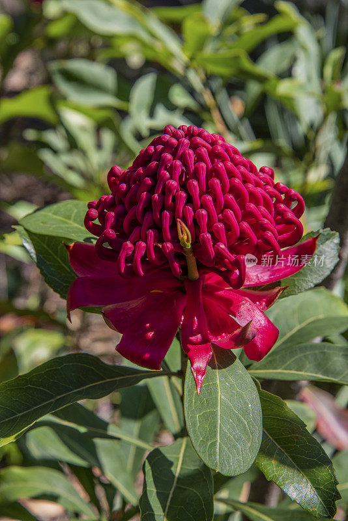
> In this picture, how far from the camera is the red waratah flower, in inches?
12.4 in
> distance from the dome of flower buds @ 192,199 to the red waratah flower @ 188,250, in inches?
0.8 in
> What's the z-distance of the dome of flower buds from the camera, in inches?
12.3 in
